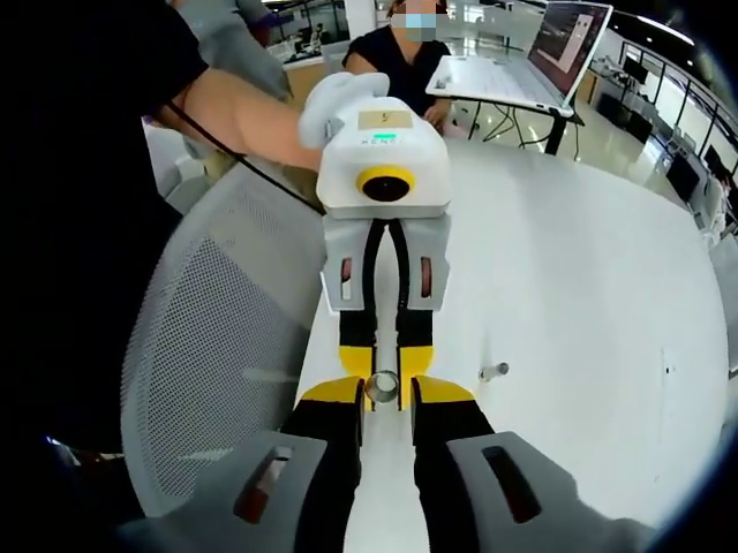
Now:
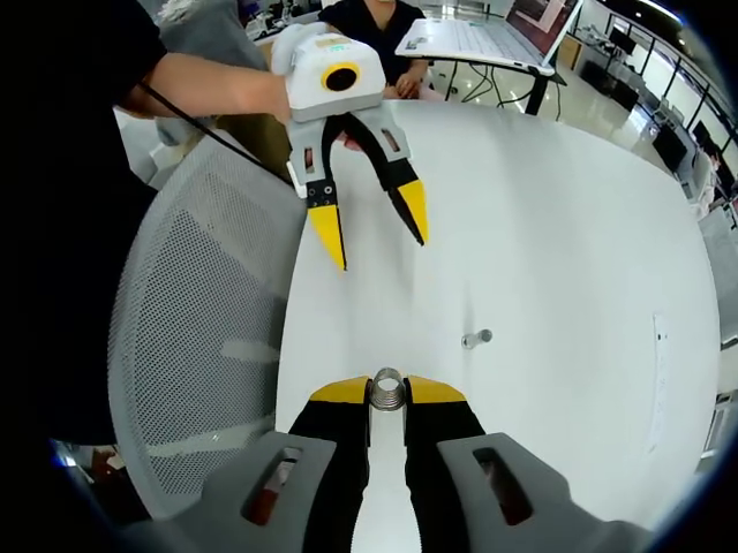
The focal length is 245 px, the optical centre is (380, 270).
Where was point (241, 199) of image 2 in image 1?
[270, 228]
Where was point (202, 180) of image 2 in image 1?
[233, 205]
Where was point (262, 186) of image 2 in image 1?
[291, 216]
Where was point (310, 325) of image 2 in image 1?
[330, 356]
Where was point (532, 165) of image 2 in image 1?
[551, 206]
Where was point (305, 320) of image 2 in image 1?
[324, 351]
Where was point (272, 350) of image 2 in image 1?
[289, 376]
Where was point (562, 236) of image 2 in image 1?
[577, 278]
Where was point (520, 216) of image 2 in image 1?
[538, 258]
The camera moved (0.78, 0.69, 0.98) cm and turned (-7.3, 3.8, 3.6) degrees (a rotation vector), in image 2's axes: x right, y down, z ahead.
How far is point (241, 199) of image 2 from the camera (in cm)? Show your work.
In image 1: (270, 228)
Lens distortion: too large to triangulate
Estimated depth ≈ 23.4 cm
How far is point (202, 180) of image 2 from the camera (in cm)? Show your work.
In image 1: (233, 205)
Lens distortion: too large to triangulate
Estimated depth ≈ 18.8 cm
